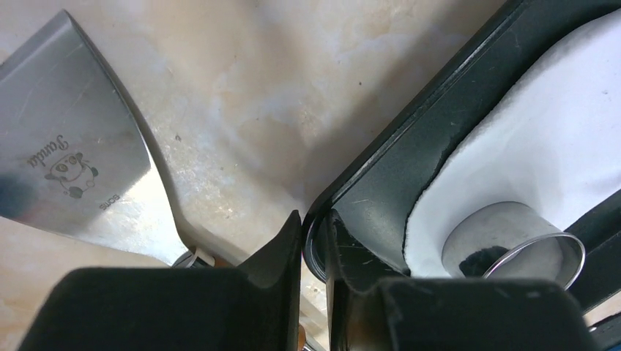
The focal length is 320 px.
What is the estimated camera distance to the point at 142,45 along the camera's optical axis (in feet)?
0.371

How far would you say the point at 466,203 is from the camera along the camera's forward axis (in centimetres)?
18.3

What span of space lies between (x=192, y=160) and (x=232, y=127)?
0.92 inches

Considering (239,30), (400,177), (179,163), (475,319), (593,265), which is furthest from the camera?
(593,265)

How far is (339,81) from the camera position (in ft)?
0.443

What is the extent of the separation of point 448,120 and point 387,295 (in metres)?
0.134

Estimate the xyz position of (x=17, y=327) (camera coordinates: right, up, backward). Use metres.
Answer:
(-0.157, -0.080, -0.165)

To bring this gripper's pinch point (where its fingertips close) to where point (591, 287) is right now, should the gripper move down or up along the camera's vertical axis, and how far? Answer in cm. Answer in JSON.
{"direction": "down", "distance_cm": 6.5}

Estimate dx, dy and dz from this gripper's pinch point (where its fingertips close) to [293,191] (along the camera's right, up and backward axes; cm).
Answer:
(-1.1, 1.1, -0.9)

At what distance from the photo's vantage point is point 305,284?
0.194 m

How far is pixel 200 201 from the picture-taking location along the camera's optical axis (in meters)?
0.150

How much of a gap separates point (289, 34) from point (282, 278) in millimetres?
92

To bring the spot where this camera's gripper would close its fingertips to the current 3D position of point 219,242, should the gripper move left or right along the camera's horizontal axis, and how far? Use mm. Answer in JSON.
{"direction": "left", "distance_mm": 50}

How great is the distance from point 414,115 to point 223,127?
0.086 metres

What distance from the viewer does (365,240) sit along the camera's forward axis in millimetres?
185

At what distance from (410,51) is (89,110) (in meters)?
0.130

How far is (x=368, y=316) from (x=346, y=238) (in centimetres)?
6.8

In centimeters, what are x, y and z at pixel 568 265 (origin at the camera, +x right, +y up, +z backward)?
(15.0, -5.3, -18.5)

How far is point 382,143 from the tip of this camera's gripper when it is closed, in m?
0.047

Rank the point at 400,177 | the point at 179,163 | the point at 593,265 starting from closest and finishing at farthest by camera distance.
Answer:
1. the point at 179,163
2. the point at 400,177
3. the point at 593,265

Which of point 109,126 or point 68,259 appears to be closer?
point 109,126

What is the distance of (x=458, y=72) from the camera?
0.461 ft

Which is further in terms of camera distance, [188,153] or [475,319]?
[188,153]

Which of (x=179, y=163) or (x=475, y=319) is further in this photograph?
(x=179, y=163)

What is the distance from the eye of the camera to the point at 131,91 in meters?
0.120

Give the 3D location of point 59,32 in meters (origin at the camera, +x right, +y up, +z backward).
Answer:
(-0.086, 0.048, -0.105)

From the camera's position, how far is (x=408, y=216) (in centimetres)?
18.2
